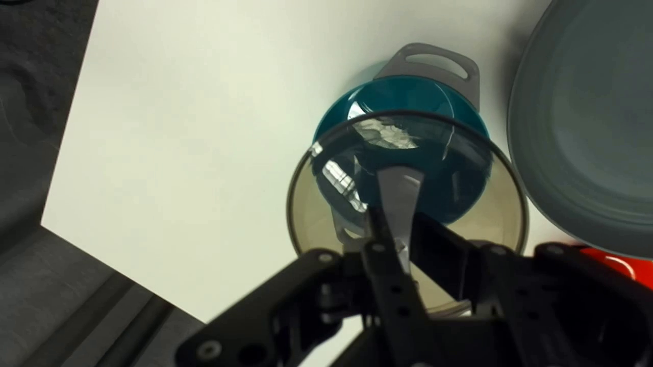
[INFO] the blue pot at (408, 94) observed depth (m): 0.215
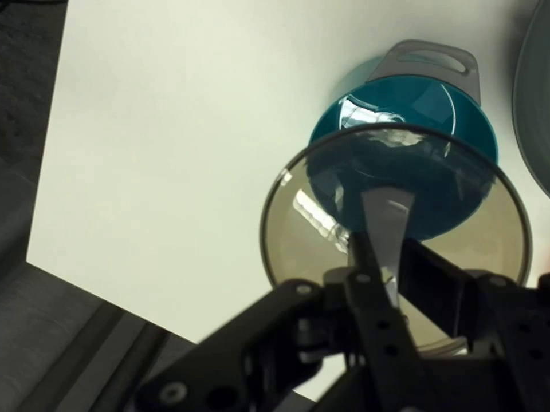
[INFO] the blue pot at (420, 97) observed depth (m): 0.224
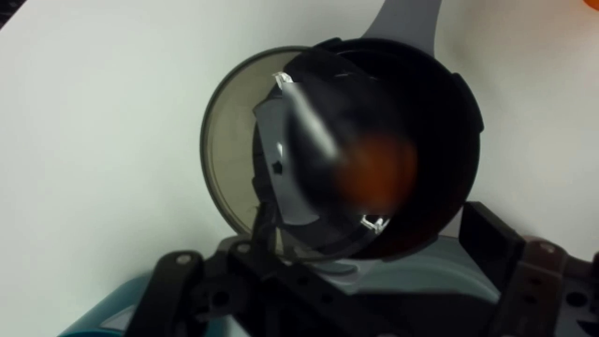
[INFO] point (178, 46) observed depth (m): 0.254
